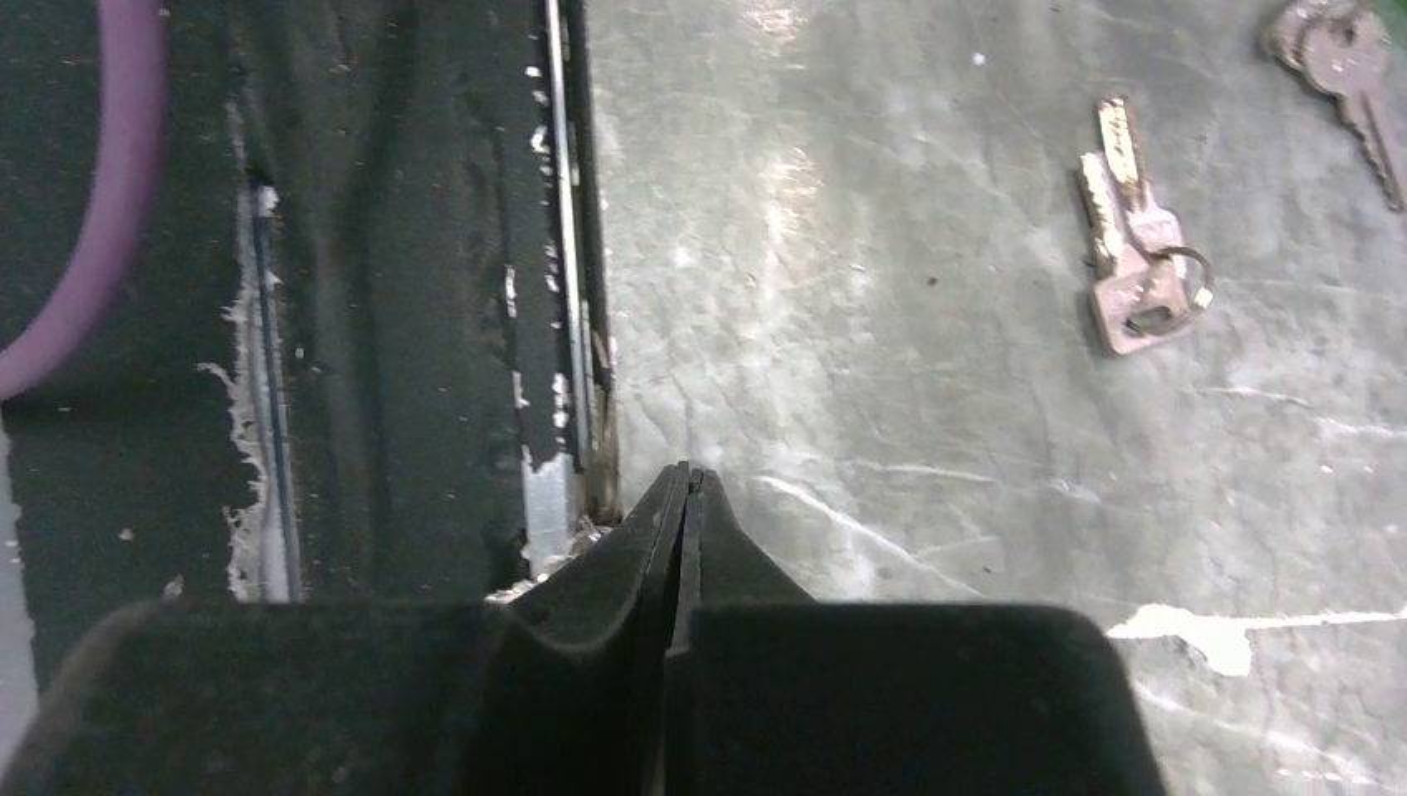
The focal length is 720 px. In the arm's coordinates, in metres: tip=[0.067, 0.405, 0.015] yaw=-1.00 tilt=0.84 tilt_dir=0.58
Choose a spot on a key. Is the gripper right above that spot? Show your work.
Key: at (1346, 57)
Spot straight below the gripper: (689, 482)
Error right in the image ≈ 0.135 m
Error up in the image ≈ 0.087 m
Image right, in the arm's axes = (cos(yaw), sin(yaw)) = (cos(-1.00), sin(-1.00)) = (0.540, -0.841)
Image up, in the arm's axes = (-sin(yaw), cos(yaw)) = (0.841, 0.540)
Move = error right × image right + error up × image up = 0.135 × (0.540, -0.841) + 0.087 × (0.841, 0.540) = (0.146, -0.067) m
Target = tip + move = (0.067, 0.405) + (0.146, -0.067) = (0.213, 0.338) m
Length of the move = √(0.146² + (-0.067)²) = 0.161 m
Lined up (within 0.02 m)? 0.161 ≥ 0.02, so no
